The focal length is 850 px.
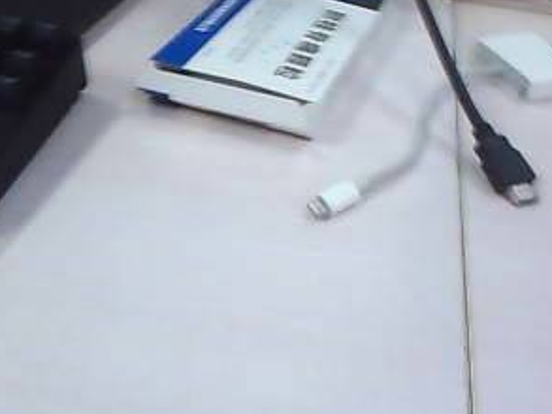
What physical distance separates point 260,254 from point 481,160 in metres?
0.130

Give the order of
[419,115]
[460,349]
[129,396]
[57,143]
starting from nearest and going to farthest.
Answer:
[129,396]
[460,349]
[57,143]
[419,115]

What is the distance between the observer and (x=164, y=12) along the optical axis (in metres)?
0.547

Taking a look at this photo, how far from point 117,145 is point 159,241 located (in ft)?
0.250

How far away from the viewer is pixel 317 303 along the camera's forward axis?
1.115ft

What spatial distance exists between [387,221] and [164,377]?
0.439 ft

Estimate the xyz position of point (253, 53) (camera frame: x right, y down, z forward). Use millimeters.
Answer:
(-12, -83, 459)

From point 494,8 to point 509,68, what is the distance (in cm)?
11.7

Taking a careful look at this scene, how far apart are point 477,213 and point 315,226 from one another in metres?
0.079

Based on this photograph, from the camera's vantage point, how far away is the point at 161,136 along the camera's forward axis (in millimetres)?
425

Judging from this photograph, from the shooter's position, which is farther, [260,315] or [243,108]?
[243,108]

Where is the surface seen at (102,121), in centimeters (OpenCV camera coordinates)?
(-8.8, -4.4, 43.1)

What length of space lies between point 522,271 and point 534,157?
0.098m

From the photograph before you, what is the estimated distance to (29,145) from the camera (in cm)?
38.8

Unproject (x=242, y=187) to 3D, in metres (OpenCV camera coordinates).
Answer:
(-0.016, -0.009, 0.397)

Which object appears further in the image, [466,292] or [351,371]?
[466,292]

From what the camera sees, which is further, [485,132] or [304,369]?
[485,132]

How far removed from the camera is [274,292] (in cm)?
34.2

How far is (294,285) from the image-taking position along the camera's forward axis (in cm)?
34.7

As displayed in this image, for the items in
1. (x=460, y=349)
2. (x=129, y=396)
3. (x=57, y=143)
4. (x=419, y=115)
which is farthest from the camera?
(x=419, y=115)

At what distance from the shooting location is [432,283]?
0.357m

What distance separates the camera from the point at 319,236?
0.375 m

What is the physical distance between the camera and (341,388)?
0.306m
